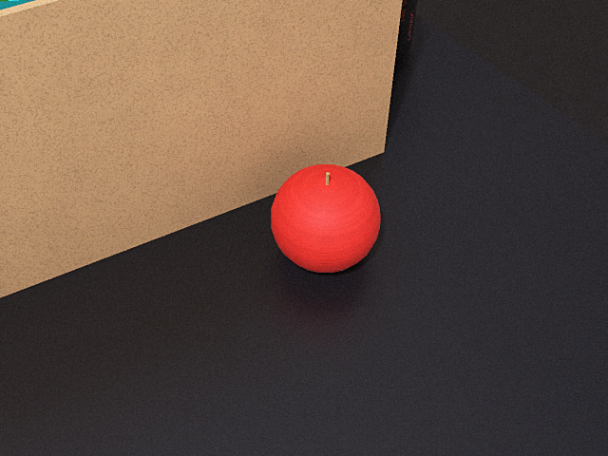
Prompt: Camera-to-point at (327, 74) range?
A) 62 centimeters
B) 257 centimeters
C) 126 centimeters
Response: A)

Prompt: I'm trying to tell which is farther from the camera, the point at (132, 21) or the point at (404, 81).
A) the point at (404, 81)
B) the point at (132, 21)
Response: A)

Prompt: checking depth order, the point at (595, 17) or the point at (39, 198) nearer the camera?
A) the point at (595, 17)
B) the point at (39, 198)
Response: B)

Prompt: Depth estimate for the point at (381, 36), please.
A) 62 centimeters
B) 98 centimeters
C) 155 centimeters
D) 245 centimeters
Response: A)

